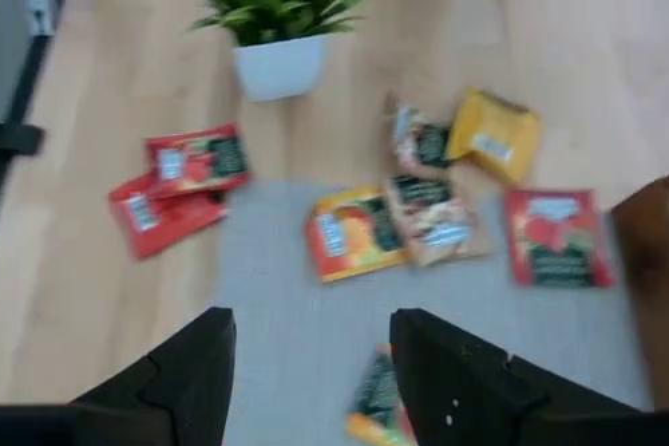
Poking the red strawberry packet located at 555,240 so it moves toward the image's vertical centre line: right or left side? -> right
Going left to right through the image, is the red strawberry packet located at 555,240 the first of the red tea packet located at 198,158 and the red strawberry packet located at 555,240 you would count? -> no
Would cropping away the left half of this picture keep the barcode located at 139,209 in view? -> no
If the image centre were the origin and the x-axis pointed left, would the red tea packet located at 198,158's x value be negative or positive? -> positive
